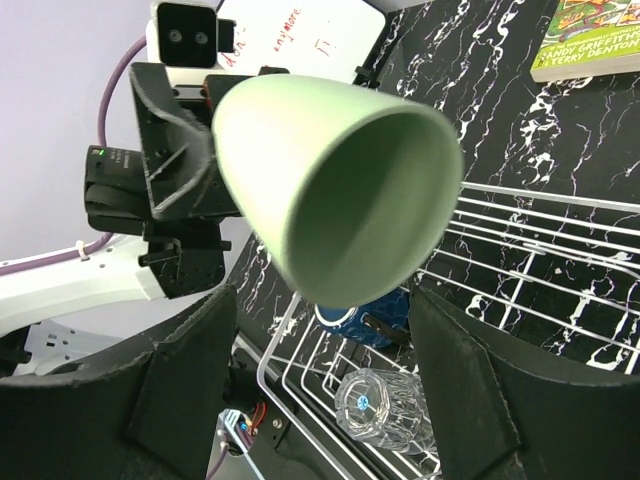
Input: Under 0.2 meters from my fingertips to the dish rack @ (532, 262)?
[A] Yes
[B] No
Output: [B] No
Input: From the fingertips, how far forward (along the gripper axis) is the blue cup @ (376, 324)?
[A] 0.270 meters
[B] 0.561 meters
[C] 1.166 meters
[D] 0.130 meters
Output: [D] 0.130 meters
Input: Is the blue cup @ (376, 324) rightward of where the gripper currently is?
[A] Yes
[B] No
Output: [A] Yes
